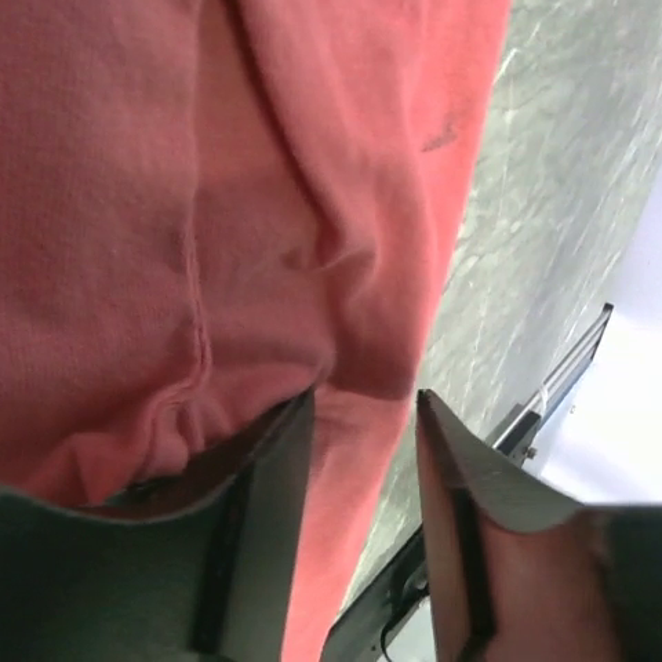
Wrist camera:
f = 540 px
Question: Quick one: lateral offset from the jaws to the fabric at (207, 196)?
Answer: 2.5 centimeters left

